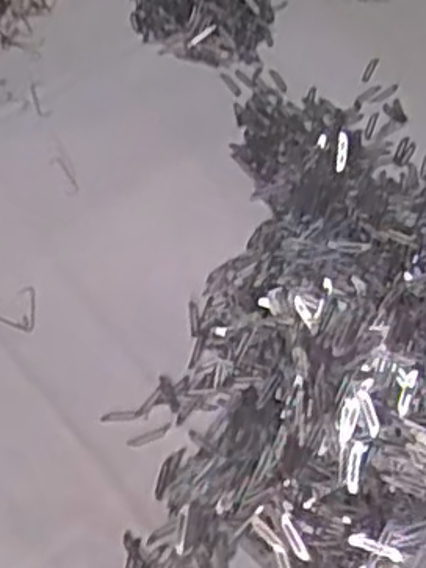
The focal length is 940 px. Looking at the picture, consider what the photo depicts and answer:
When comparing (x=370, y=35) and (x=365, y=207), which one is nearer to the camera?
(x=365, y=207)

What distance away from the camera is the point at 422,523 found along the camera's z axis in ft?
2.047

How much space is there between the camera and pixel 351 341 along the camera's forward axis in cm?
66.6

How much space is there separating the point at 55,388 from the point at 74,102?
11.31 inches

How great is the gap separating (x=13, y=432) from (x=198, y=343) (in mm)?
150

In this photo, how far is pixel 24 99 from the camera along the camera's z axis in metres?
0.867

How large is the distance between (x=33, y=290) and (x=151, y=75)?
25.7 cm

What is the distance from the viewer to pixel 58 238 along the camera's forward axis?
2.549 feet

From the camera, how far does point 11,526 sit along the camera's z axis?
65.1 cm

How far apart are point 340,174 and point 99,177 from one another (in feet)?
0.673

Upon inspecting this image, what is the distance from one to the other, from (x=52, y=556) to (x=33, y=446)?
0.084 metres

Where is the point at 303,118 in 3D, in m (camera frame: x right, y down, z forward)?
(0.081, -0.148, 0.837)

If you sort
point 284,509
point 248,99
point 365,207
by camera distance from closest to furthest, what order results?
point 284,509 < point 365,207 < point 248,99

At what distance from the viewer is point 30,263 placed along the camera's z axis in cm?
76.4

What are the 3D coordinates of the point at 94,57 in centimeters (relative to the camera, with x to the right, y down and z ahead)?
(-11.1, -21.4, 89.7)

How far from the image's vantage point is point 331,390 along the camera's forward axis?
0.652 meters

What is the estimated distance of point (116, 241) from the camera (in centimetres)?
77.6

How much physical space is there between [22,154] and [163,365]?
0.792 feet

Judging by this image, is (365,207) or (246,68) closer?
(365,207)

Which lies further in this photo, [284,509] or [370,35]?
[370,35]

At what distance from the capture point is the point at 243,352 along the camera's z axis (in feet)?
2.291

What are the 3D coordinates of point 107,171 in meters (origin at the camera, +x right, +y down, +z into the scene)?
(-0.090, -0.096, 0.811)

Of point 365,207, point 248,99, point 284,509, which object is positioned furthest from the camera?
point 248,99
